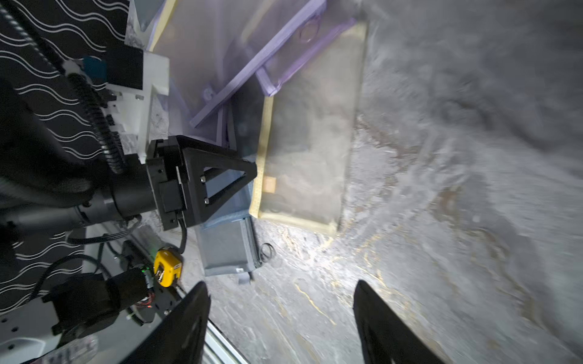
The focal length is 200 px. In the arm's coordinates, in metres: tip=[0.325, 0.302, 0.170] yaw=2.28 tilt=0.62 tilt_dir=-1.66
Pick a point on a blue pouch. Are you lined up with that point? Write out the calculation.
Blue pouch: pixel (225, 249)
Where the gripper would land if it went straight down: (346, 221)
Gap right in the image: about -0.183 m
Gap up in the image: about -0.060 m
Image right, in the arm's axes = (cos(yaw), sin(yaw)) = (cos(2.28), sin(2.28)) = (-0.651, 0.759)
Image up, in the arm's axes = (-sin(yaw), cos(yaw)) = (-0.759, -0.651)
Move = gap right * image right + gap up * image up = -0.183 * (-0.651, 0.759) + (-0.060) * (-0.759, -0.651) = (0.165, -0.100) m
New position = tip + move = (0.325, 0.302) + (0.165, -0.100) = (0.490, 0.202) m
Length of the move = sqrt(0.165^2 + (-0.100)^2) = 0.193 m
Lined up (within 0.02 m)? 0.193 >= 0.02, so no
